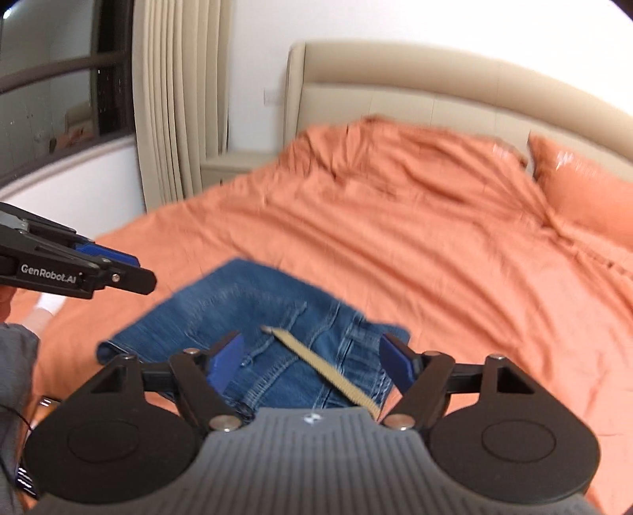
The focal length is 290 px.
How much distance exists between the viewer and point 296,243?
57.7 cm

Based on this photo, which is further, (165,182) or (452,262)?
(165,182)

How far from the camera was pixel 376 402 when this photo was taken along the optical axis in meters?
0.275

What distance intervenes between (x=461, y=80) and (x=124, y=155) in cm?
160.5

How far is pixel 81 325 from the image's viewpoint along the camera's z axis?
34.5cm

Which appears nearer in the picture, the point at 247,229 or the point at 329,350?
the point at 329,350

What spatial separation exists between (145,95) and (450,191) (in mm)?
1309

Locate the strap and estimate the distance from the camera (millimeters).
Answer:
[317,365], 298 millimeters

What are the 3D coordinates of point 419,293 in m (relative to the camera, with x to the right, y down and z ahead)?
(0.176, 0.047, 0.467)

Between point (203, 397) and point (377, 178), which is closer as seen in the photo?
point (203, 397)

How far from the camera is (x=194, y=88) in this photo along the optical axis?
1.232 metres

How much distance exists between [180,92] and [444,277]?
4.644 ft

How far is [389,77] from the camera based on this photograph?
1.094 meters

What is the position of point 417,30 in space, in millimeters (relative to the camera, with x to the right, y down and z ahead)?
(475, -1083, 976)

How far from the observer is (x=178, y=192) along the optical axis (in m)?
1.426

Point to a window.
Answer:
(59, 91)

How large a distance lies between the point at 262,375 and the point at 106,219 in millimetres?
1382

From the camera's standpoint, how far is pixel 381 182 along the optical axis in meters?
0.874

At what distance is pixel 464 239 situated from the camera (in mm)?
636
